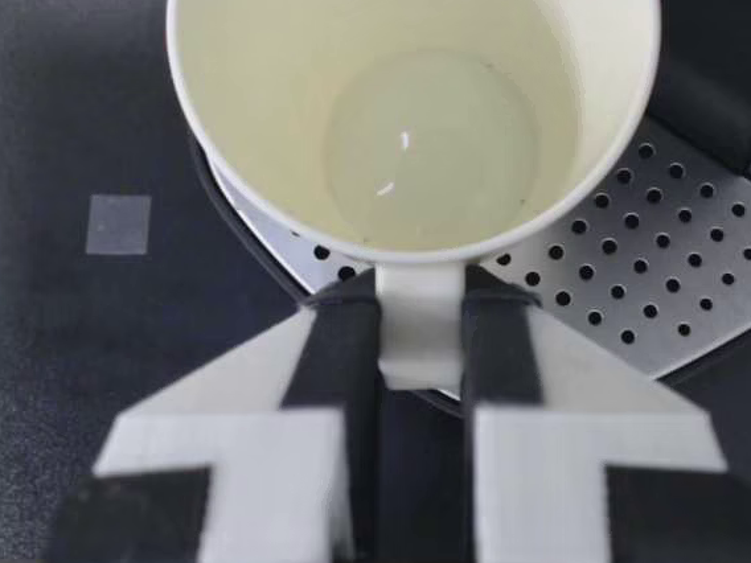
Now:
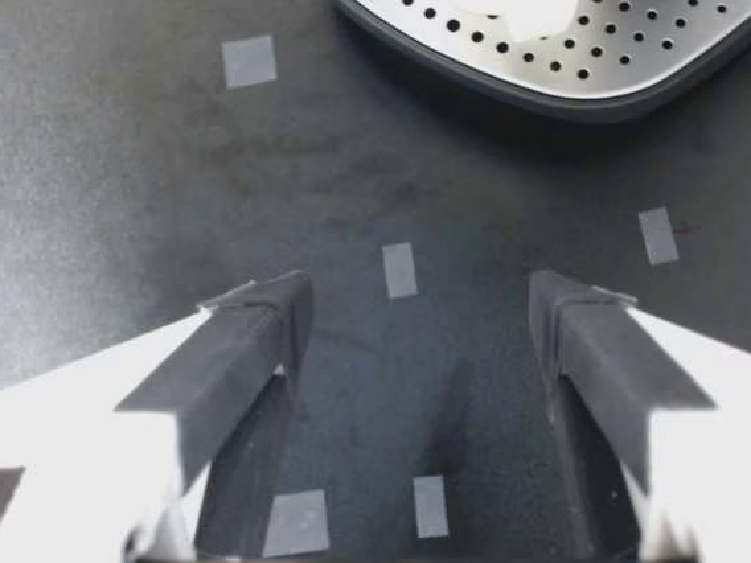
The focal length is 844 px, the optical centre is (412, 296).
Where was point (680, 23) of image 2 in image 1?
[629, 332]
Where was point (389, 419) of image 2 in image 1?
out of view
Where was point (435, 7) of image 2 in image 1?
[331, 243]
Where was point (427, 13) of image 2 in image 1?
[321, 247]
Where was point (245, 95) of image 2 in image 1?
[104, 268]
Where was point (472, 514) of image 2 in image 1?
out of view
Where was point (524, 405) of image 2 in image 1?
out of view
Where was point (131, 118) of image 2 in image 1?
out of view
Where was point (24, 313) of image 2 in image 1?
out of view
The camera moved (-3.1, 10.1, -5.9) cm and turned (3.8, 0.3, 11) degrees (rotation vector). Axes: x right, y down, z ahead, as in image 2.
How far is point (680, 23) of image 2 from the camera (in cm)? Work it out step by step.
Match in image 1: (629, 332)
Lens distortion: small
Corrected for the turn = (629, 332) rotated by (-3.8, -0.3, -11) degrees = (633, 346)
Parallax in y = 346 - 23 = 323 px
Pixels from centre = 346 - 296 = 50 px
Depth = (focal length · move down - pixels from centre · move ahead) / parallax = (844 · 10.1 - 50 · (-5.9)) / 323 = (8524.4 - (-295)) / 323 = 8819.4 / 323 = 27.3 cm
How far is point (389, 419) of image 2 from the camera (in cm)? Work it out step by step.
Match in image 1: out of view, so can't triangulate
Depth ≈ 28.4 cm
